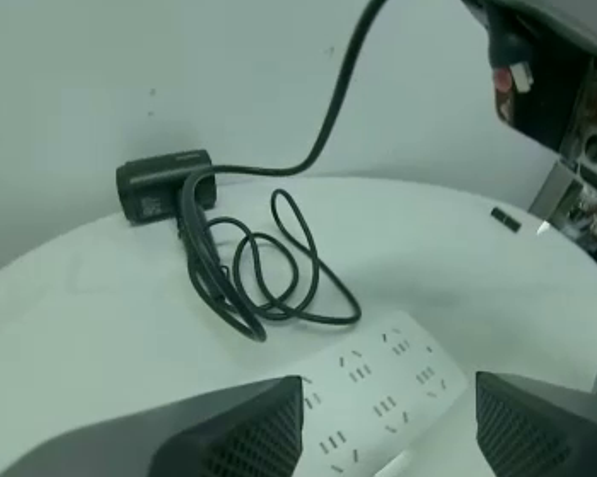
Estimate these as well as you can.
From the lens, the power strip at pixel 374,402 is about 0.150m away.
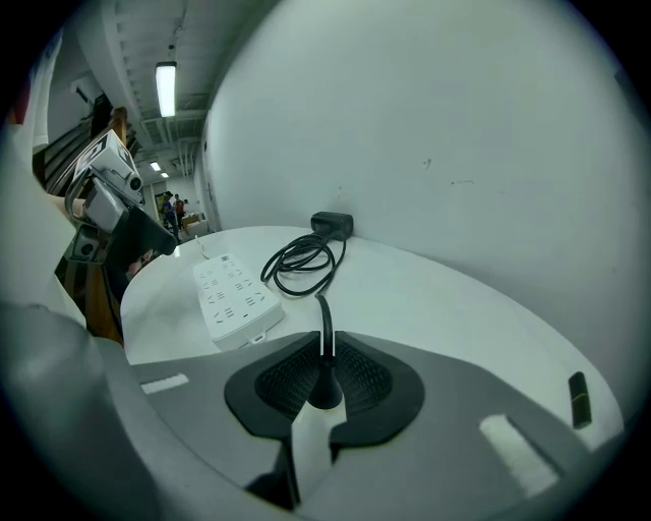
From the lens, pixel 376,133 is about 0.308m away.
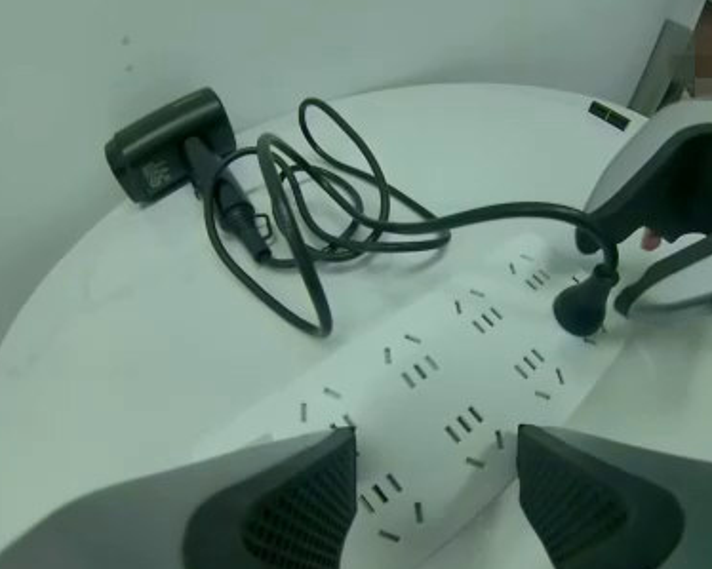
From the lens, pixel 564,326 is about 0.119m away.
